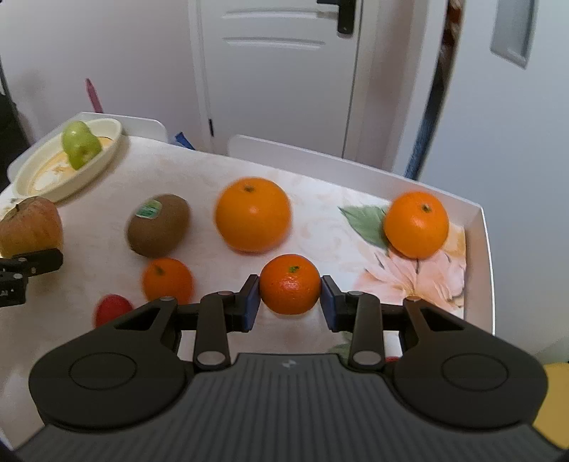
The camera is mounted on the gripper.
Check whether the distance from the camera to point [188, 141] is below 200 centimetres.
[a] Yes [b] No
a
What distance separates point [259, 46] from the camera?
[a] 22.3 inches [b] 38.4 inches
b
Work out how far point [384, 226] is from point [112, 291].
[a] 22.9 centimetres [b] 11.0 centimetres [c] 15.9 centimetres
a
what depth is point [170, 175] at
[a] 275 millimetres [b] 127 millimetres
a
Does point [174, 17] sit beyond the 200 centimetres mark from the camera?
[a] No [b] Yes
a
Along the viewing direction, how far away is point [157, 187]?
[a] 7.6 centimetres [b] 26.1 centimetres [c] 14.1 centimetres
b
